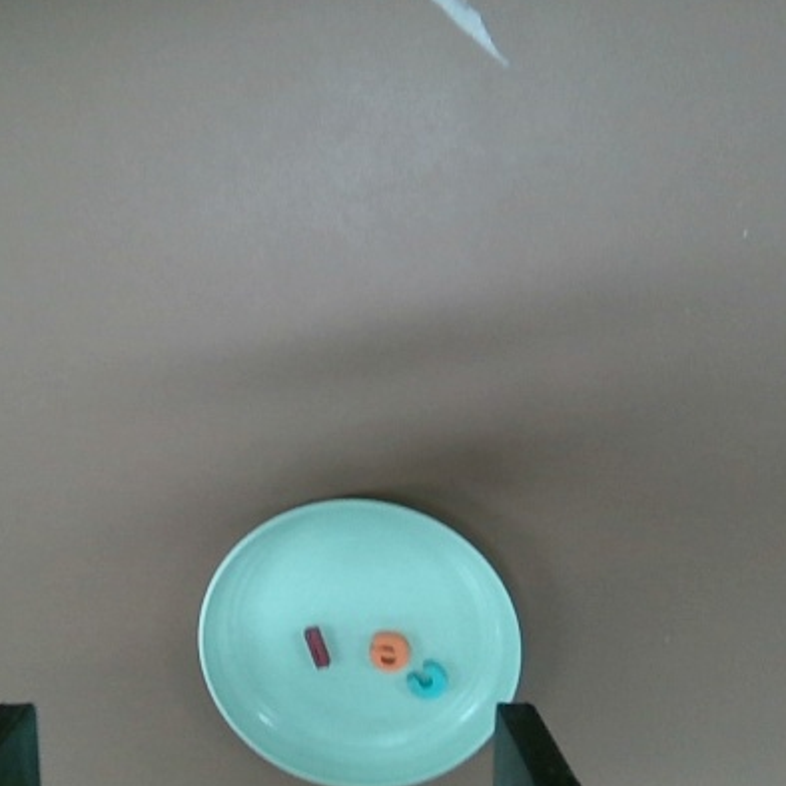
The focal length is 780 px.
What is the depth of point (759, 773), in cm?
49.2
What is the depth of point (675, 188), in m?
0.412
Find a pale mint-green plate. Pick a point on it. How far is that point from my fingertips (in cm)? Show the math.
Where the fingertips would meet: at (269, 720), depth ≈ 16.4 cm
Pale mint-green plate: at (344, 567), depth ≈ 48.2 cm
Forward = object depth - fingertip depth = 48.2 - 16.4 = 31.8 cm
Right of the fingertips ≈ 2.7 cm
Down from the fingertips ≈ 2.5 cm
Distance = √(forward² + right² + down²) = √(31.8² + 2.7² + 2.5²) = 32.0 cm
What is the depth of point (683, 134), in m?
0.405
